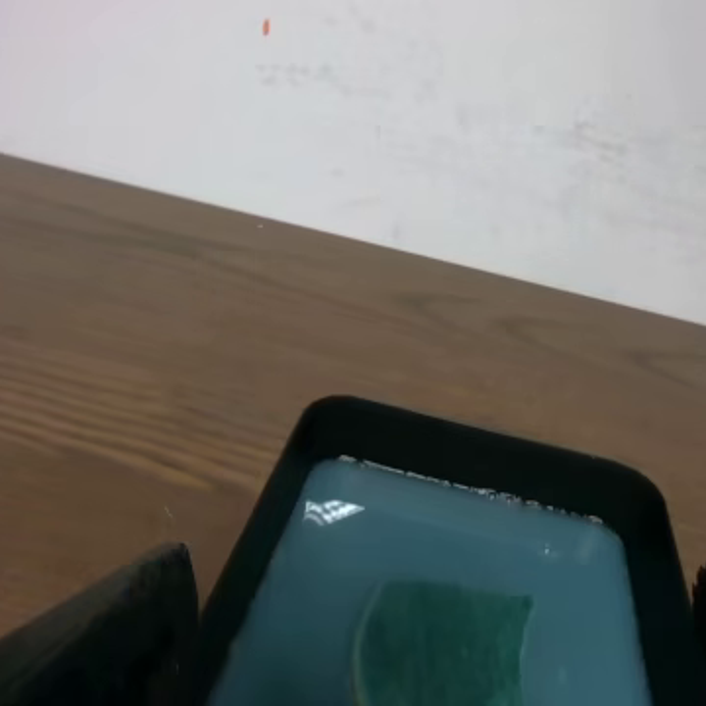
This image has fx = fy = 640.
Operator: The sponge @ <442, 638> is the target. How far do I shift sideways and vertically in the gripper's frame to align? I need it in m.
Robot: left 0.002 and down 0.152
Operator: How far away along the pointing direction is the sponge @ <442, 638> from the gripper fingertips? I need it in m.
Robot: 0.116
